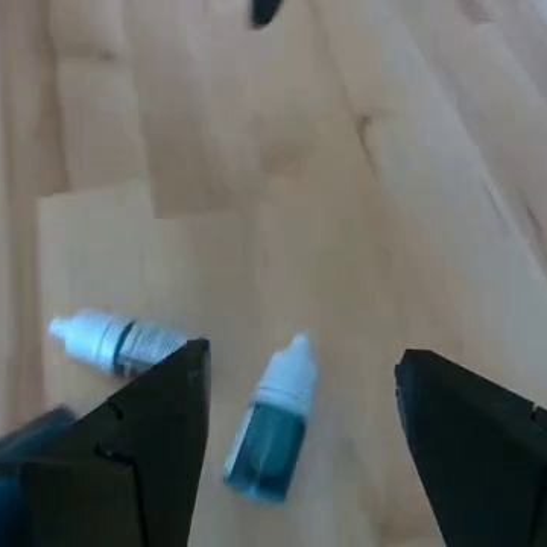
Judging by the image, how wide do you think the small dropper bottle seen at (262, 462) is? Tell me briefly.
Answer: Looks like 17 mm.
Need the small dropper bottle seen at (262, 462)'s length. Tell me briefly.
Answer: Roughly 52 mm.
